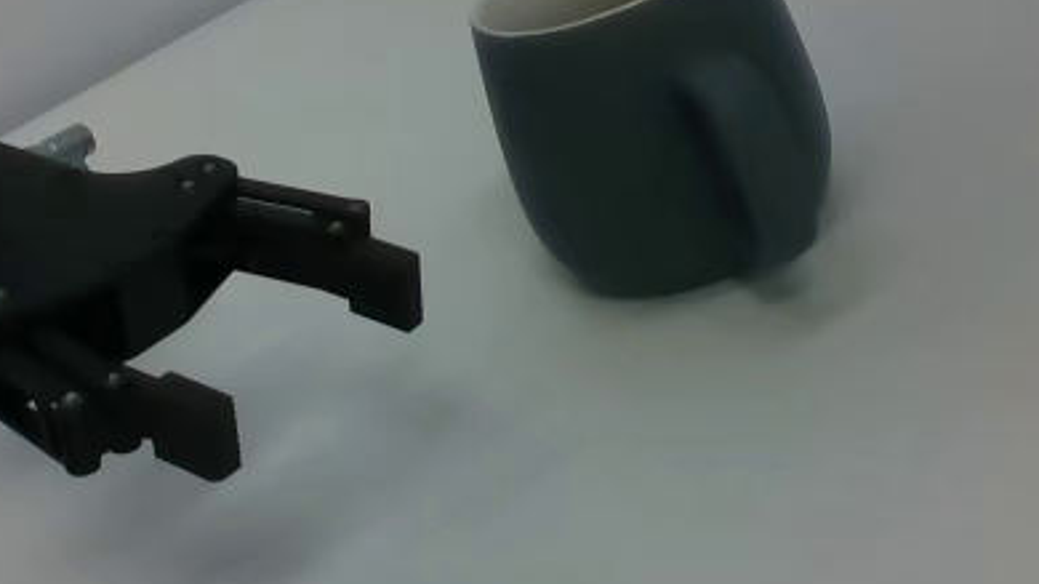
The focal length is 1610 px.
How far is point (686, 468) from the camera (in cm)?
39.3
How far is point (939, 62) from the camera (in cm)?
52.4
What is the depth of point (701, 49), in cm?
43.0
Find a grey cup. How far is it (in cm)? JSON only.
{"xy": [659, 108], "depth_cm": 43.3}
